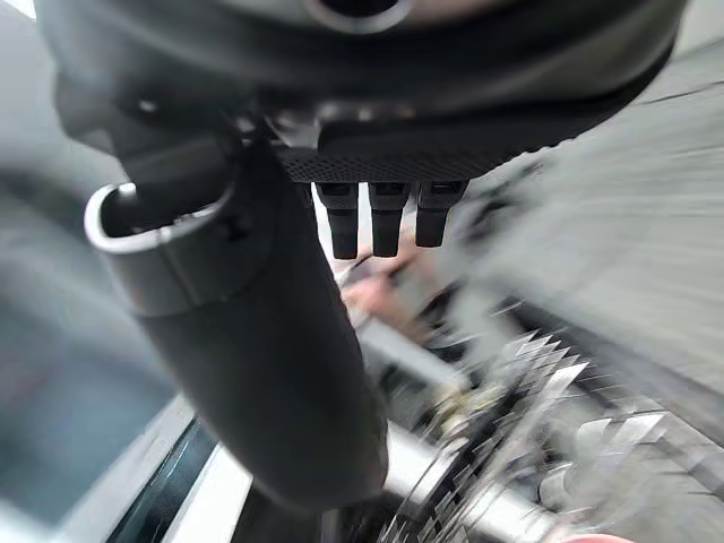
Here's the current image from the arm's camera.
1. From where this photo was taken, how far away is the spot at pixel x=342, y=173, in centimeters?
Its depth is about 8 cm.
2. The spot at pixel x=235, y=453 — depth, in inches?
That's 3 in.
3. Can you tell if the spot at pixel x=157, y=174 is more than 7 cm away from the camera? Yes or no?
no
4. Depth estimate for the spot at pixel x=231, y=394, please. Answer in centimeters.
Roughly 6 cm from the viewpoint.
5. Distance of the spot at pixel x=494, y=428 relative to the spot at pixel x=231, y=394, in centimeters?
Around 44 cm.
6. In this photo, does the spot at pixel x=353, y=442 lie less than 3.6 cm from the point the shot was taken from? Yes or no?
no
